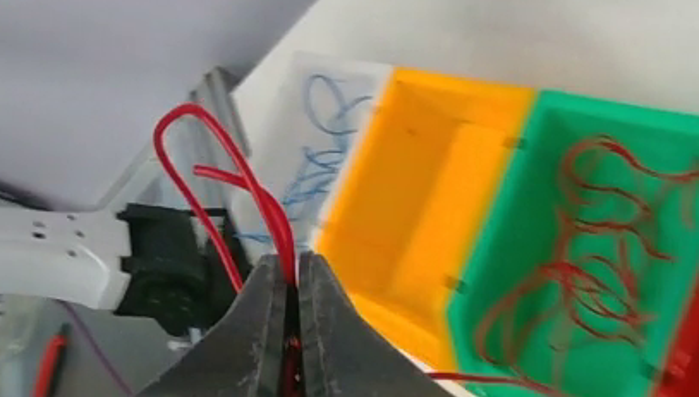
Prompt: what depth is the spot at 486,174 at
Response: approximately 0.530 metres

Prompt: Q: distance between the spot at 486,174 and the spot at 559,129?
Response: approximately 0.102 metres

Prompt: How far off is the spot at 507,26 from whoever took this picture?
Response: approximately 0.570 metres

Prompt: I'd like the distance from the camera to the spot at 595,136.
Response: approximately 0.428 metres

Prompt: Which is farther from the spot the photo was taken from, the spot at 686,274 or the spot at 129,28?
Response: the spot at 129,28

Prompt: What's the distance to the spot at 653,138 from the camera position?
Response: approximately 0.392 metres

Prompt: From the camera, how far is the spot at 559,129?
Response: approximately 0.433 metres

